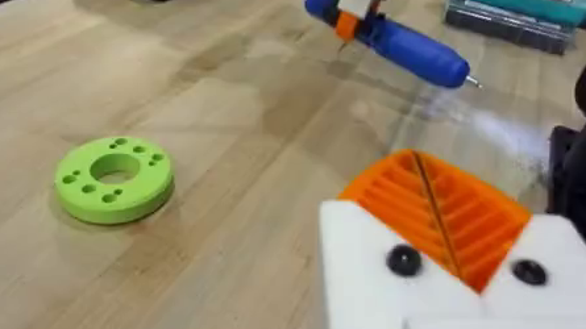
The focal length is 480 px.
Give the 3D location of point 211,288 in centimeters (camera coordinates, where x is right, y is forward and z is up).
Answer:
(-5.6, 33.3, -8.5)

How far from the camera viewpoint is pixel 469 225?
135 millimetres

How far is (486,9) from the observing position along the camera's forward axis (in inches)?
29.39

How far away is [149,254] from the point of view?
34.9 centimetres

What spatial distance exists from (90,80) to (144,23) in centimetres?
15.8

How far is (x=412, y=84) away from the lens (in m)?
0.594

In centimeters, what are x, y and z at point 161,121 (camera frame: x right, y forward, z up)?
(-13.0, 47.3, 4.2)

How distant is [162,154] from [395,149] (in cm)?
22.9

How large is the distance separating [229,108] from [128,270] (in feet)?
0.724

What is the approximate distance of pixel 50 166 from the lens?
40.7 cm

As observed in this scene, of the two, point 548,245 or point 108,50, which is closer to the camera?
point 548,245

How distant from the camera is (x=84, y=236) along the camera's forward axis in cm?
35.5

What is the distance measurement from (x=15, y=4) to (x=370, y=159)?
0.516m

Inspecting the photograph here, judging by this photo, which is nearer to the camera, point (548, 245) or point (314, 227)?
point (548, 245)

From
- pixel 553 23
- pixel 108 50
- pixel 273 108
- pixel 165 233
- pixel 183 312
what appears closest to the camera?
pixel 183 312

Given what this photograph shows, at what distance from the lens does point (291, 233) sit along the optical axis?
1.249 ft

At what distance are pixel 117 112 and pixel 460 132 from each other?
361 mm

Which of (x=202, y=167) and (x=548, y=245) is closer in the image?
(x=548, y=245)

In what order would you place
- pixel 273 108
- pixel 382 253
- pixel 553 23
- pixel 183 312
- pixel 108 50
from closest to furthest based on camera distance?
pixel 382 253
pixel 183 312
pixel 273 108
pixel 108 50
pixel 553 23

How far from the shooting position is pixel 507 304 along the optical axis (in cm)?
10.1

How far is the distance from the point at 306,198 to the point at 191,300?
0.135m

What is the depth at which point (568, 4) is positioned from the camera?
72.1 centimetres

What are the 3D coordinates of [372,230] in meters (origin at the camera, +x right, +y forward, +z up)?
(0.020, 0.122, -0.017)
